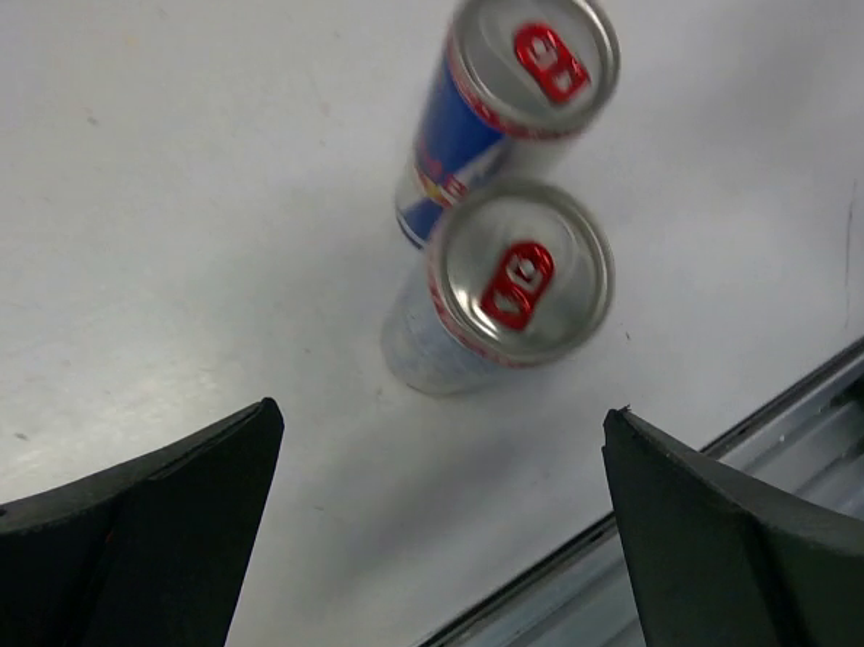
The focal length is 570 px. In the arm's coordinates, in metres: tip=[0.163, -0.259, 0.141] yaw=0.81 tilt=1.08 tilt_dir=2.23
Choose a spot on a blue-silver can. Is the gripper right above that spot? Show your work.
Blue-silver can: pixel (527, 73)
Where the gripper would land: (377, 435)
Offset right in the picture ≈ 0.023 m
Offset up in the picture ≈ 0.102 m
Picture right, in the arm's axes = (cos(yaw), sin(yaw)) = (cos(0.81), sin(0.81)) = (0.689, 0.724)
Picture up, in the arm's axes = (-sin(yaw), cos(yaw)) = (-0.724, 0.689)
Move = offset right × picture right + offset up × picture up = 0.023 × (0.689, 0.724) + 0.102 × (-0.724, 0.689) = (-0.058, 0.087) m
Target = tip + move = (0.163, -0.259) + (-0.058, 0.087) = (0.105, -0.172) m
Length of the move = √((-0.058)² + 0.087²) = 0.105 m
Lined up (within 0.02 m)? 0.105 ≥ 0.02, so no
